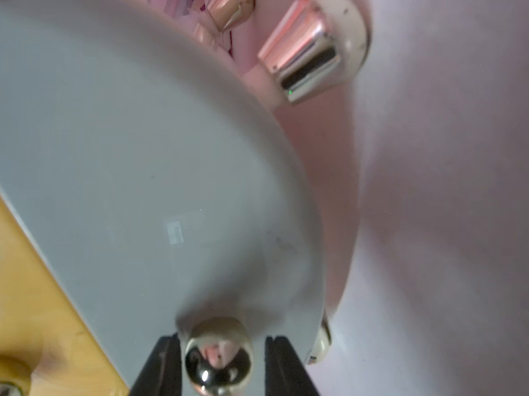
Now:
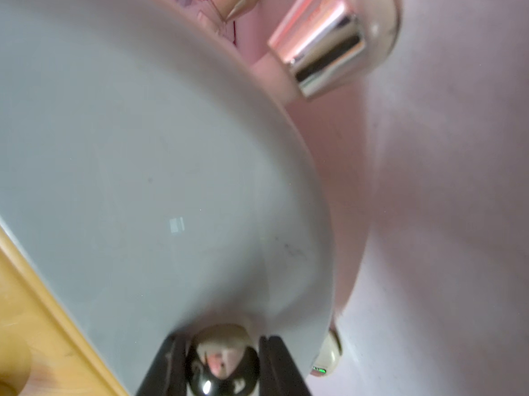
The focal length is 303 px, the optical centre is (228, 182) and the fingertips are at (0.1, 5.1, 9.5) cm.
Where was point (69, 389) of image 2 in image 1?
[77, 367]
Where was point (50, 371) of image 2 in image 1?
[61, 350]
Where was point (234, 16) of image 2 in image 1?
[230, 26]
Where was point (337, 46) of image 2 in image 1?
[316, 59]
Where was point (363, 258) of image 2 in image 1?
[354, 255]
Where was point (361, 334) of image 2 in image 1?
[350, 324]
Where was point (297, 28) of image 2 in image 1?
[282, 43]
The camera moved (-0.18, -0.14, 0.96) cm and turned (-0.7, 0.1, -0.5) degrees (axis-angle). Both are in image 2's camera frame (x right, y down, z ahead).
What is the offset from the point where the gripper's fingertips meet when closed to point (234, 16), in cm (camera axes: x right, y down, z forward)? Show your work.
In image 1: (230, 26)
Lens distortion: small
Without the rotation = (230, 26) rotated by (0.7, -0.1, 0.5) degrees = (231, 21)
Parallax in y = 21 - 16 = 5 px, too small to triangulate
Depth by eye ≈ 20.6 cm
Right of the camera ≈ 0.4 cm
Down from the camera ≈ -10.5 cm
From the fingertips = (right, down, depth) - fingertips = (0.4, -10.5, 20.6) - (0.1, 5.1, 9.5) = (0.3, -15.6, 11.1) cm
Between the fingers? no
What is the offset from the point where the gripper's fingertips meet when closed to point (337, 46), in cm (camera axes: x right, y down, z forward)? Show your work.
In image 1: (316, 59)
Lens distortion: small
Without the rotation = (316, 59) rotated by (0.7, -0.1, 0.5) degrees = (317, 56)
Parallax in x = 317 - 337 = -20 px
Pixels from centre = 317 - 228 = 89 px
Depth = (focal length × move right - pixels from centre × move ahead) / parallax = (303 × (-0.18) - 89 × 0.96) / (-20) = (-54.54 - 85.44) / (-20) = -139.98 / (-20) = 7.0 cm
Right of the camera ≈ 2.5 cm
Down from the camera ≈ -2.9 cm
From the fingertips = (right, down, depth) - fingertips = (2.5, -2.9, 7.0) - (0.1, 5.1, 9.5) = (2.4, -8.0, -2.5) cm
Between the fingers? no
